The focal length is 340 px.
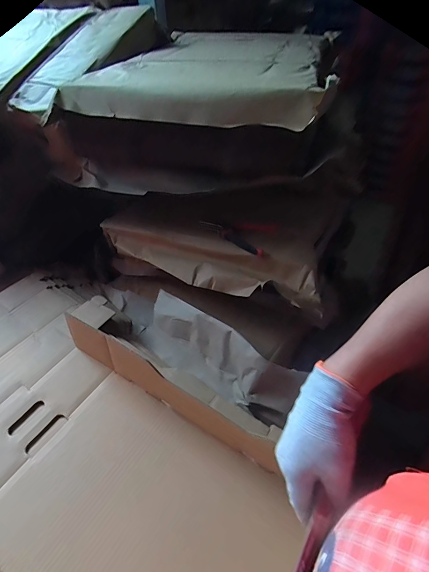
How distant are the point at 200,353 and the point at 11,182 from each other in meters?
0.707

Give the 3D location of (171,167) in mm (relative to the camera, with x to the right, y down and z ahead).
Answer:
(-97, -266, 775)

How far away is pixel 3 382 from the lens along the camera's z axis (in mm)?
608

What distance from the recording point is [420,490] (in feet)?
0.722

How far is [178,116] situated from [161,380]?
0.462m

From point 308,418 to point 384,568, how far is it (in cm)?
13.8

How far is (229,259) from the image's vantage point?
74.0 centimetres

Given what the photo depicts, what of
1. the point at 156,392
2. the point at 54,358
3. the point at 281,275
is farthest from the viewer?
the point at 281,275

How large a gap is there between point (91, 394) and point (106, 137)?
20.81 inches

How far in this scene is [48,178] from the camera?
3.141 feet

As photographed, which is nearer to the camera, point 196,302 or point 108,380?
point 108,380

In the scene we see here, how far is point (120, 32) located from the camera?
88.2 centimetres

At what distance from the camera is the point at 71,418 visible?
55.5 cm

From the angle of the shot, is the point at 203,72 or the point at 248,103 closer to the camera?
the point at 248,103

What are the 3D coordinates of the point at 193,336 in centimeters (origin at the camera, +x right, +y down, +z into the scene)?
(-4.3, 10.1, 69.1)

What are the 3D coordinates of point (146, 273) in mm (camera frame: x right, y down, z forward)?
(-172, -31, 869)

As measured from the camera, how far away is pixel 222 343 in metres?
0.647

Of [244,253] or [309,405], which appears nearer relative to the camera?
[309,405]

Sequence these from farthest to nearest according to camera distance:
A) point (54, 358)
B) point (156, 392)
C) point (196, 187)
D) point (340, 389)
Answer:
point (196, 187) → point (54, 358) → point (156, 392) → point (340, 389)

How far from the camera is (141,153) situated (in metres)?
0.755

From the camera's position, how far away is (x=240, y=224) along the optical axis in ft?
2.628

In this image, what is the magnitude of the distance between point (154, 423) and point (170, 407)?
3.5cm

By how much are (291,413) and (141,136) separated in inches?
24.53
